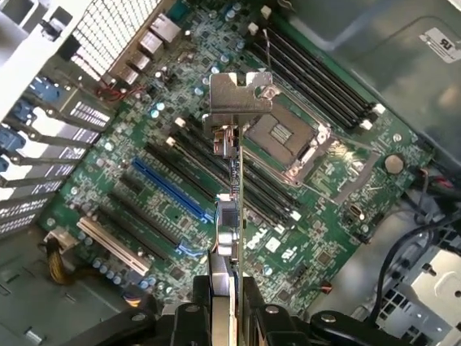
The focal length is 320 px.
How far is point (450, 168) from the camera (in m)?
0.336
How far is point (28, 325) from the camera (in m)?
0.223
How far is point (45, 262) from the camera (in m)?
0.300
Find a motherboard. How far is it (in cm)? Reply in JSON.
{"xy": [332, 159], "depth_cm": 32.9}
